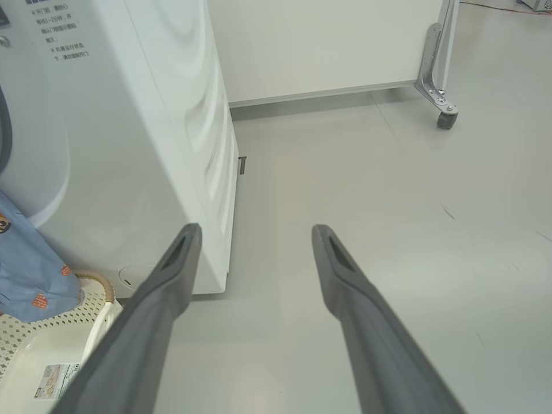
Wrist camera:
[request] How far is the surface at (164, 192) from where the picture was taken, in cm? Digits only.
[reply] 32.3
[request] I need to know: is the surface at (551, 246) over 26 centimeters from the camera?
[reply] yes
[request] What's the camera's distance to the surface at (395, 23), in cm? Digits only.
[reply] 89.7
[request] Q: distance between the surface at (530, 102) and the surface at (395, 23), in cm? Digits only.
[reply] 50.9
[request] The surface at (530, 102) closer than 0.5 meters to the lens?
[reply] no
